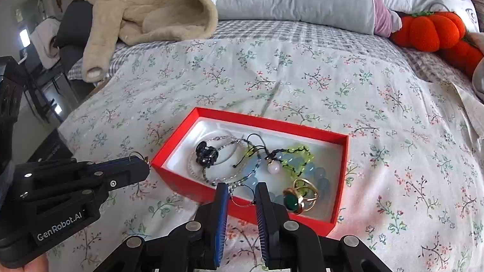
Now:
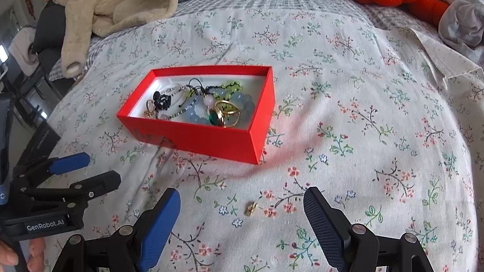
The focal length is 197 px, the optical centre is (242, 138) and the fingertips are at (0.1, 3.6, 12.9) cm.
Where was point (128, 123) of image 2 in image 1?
[164, 176]
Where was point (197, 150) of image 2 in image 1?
[249, 219]
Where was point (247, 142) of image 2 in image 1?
[325, 231]
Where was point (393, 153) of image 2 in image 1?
[437, 227]
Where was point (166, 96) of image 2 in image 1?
[216, 150]
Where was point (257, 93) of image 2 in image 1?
[332, 167]
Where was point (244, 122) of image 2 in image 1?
[318, 204]
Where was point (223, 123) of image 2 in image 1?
[302, 209]
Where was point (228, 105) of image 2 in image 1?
[306, 185]
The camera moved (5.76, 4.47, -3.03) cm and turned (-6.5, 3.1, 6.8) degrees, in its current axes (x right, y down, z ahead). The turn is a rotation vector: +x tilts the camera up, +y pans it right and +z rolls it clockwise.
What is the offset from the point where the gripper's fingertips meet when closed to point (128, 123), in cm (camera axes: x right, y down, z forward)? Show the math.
Same point in image 1: (164, 176)
Lens distortion: too large to triangulate
Estimated depth ≈ 21.7 cm
Right of the camera ≈ -14.4 cm
Down from the camera ≈ -1.9 cm
From the fingertips = (right, down, depth) - fingertips = (-14.4, -1.9, 21.7) - (0.1, 3.6, 12.9) = (-14.5, -5.5, 8.8) cm
If I closed now, would that point be between the fingertips? no
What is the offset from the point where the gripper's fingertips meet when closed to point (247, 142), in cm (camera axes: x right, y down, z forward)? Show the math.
Same point in image 1: (325, 231)
Lens distortion: too large to triangulate
Estimated depth ≈ 16.8 cm
Right of the camera = (x - centre x) * depth / focal length = (247 - 242) * 16.8 / 197 = 0.4 cm
Down from the camera = (y - centre y) * depth / focal length = (142 - 138) * 16.8 / 197 = 0.3 cm
From the fingertips = (right, down, depth) - fingertips = (0.4, 0.3, 16.8) - (0.1, 3.6, 12.9) = (0.3, -3.3, 3.9) cm
If I closed now, would that point be between the fingertips? no
